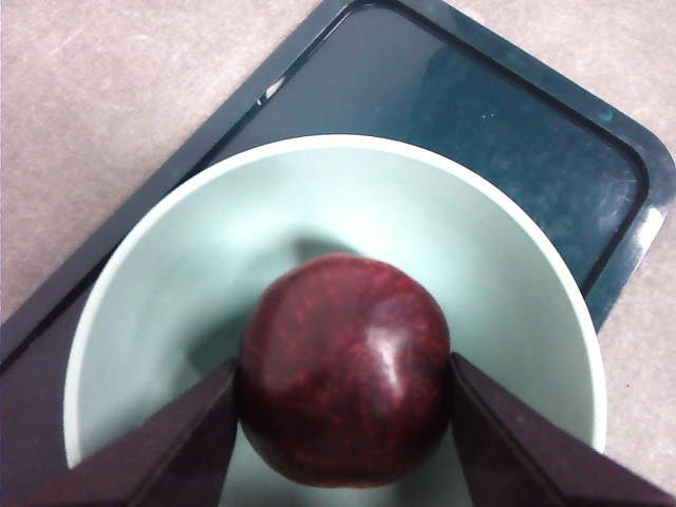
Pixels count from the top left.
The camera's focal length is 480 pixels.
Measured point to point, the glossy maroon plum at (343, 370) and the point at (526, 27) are 189 mm apart.
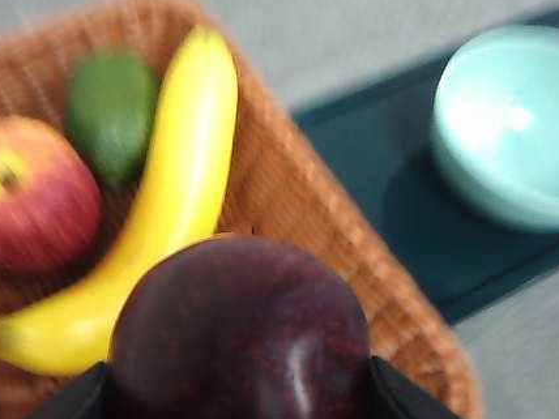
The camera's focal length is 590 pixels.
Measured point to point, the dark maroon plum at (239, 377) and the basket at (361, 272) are 176 mm apart.
